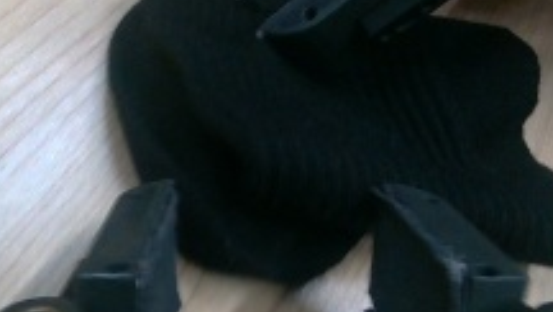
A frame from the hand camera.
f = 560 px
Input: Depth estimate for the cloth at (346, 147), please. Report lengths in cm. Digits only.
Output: 11.7
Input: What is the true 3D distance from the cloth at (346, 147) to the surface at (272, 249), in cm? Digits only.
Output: 2.7
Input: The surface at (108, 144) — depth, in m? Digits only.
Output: 0.117
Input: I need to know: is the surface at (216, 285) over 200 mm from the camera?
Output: no
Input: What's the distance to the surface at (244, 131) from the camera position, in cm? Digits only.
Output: 10.5
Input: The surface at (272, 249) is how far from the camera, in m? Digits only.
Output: 0.105
